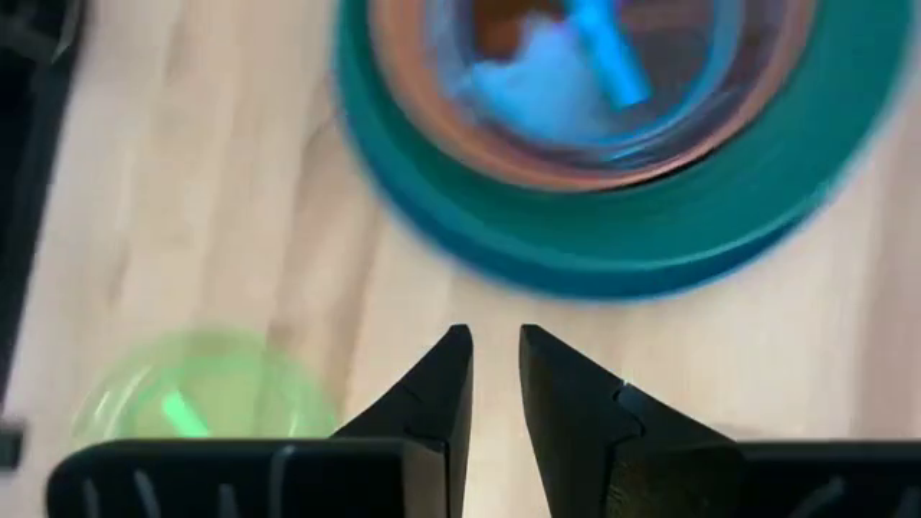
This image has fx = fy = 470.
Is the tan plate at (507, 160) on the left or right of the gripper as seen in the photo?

Right.

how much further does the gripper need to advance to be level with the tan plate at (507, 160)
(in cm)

10.9 cm.

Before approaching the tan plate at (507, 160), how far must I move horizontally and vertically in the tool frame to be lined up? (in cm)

Right 1.1 cm; up 2.6 cm.

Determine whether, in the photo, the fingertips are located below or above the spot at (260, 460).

Above.

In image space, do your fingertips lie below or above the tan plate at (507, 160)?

Below.

